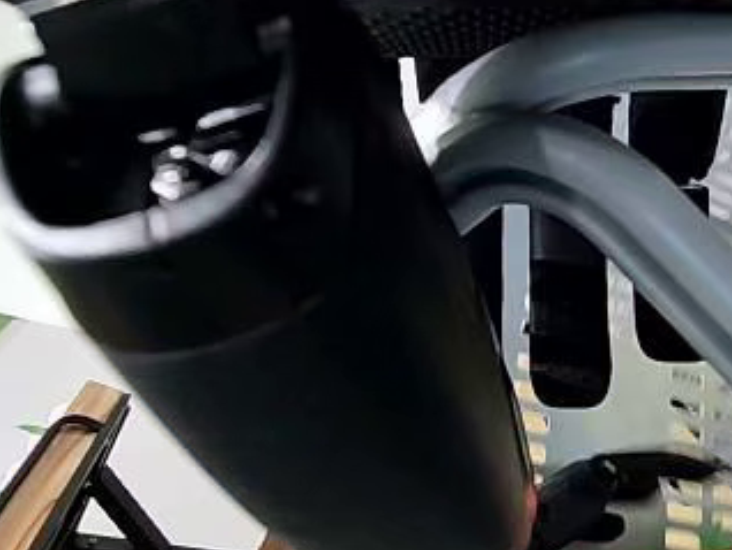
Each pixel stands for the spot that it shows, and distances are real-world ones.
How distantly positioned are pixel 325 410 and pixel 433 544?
28mm

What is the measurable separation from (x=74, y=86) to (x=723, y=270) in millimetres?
70

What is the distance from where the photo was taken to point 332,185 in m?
0.053

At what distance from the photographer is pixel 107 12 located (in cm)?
5.4

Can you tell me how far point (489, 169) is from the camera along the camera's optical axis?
7.3 cm

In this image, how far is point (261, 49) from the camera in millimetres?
53

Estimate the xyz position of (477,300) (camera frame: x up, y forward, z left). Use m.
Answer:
(-0.002, 0.069, -0.011)

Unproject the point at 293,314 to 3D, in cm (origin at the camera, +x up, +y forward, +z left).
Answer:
(-0.3, 5.6, 0.5)

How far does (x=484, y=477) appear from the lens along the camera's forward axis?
0.247 ft

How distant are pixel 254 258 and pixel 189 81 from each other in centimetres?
1.4

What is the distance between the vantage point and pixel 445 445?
6.9 cm

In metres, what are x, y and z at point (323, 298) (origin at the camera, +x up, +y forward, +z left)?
(-0.002, 0.056, 0.003)

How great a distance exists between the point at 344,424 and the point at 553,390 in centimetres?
8.4

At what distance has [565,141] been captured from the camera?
0.072 meters

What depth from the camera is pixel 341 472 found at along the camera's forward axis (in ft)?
0.221

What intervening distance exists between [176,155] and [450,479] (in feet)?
0.136

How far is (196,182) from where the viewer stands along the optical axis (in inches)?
2.14
